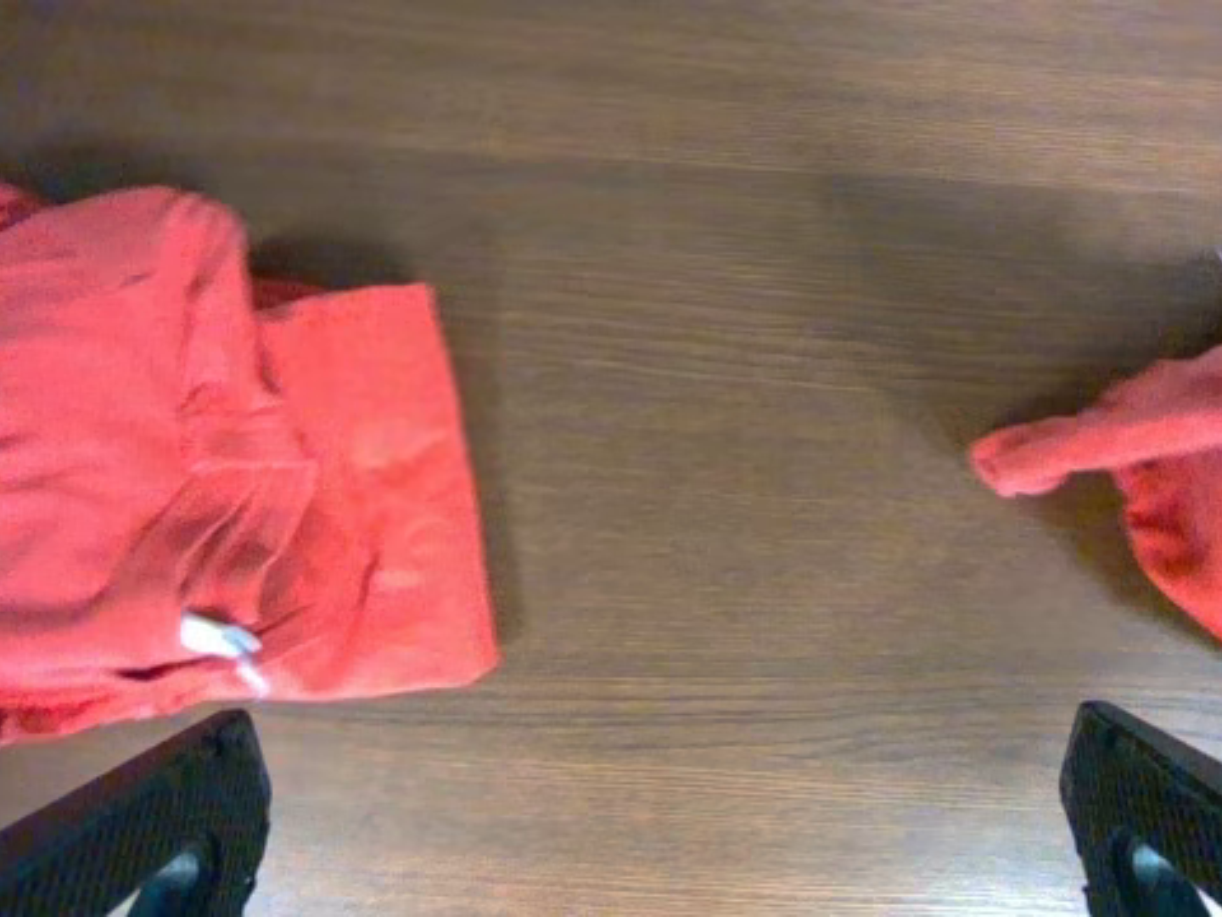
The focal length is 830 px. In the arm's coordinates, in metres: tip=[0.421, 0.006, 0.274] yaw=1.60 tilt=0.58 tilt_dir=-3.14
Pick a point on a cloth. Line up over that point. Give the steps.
Cloth: pixel (174, 536)
Where the gripper would land: (658, 607)
Error right in the picture ≈ -0.191 m
Error up in the picture ≈ 0.030 m
Picture right, in the arm's axes = (cos(yaw), sin(yaw)) = (cos(1.60), sin(1.60)) = (-0.029, 1.000)
Picture up, in the arm's axes = (-sin(yaw), cos(yaw)) = (-1.000, -0.029)
Move = error right * picture right + error up * picture up = -0.191 * (-0.029, 1.000) + 0.030 * (-1.000, -0.029) = (-0.024, -0.192) m
Target = tip + move = (0.421, 0.006) + (-0.024, -0.192) = (0.397, -0.186) m
Length of the move = sqrt((-0.024)^2 + (-0.192)^2) = 0.193 m
Lined up to begin with (within 0.02 m)? 0.193 >= 0.02, so no
